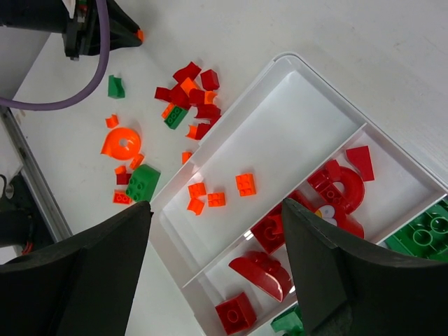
If the picture were reflected across its vertical centre line, is the orange brick near (245, 181) then to the left or right of the green brick near (145, 176)?
left

Measured horizontally, which is nearer the left border of the photo: the green brick near (145, 176) or the orange brick near (245, 181)?
the green brick

